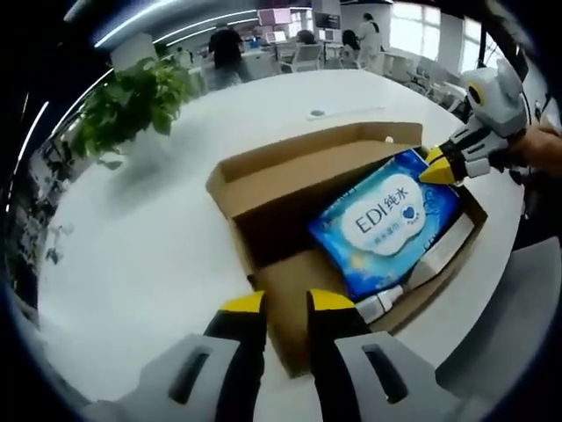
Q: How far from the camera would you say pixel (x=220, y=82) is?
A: 82.7 in
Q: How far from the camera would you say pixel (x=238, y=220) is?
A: 7.1 in
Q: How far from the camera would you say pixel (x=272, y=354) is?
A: 6.5 in
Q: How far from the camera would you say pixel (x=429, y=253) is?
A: 6.0 in
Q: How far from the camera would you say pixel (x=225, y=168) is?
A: 11.7 in
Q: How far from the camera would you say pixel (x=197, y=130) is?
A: 19.6 in
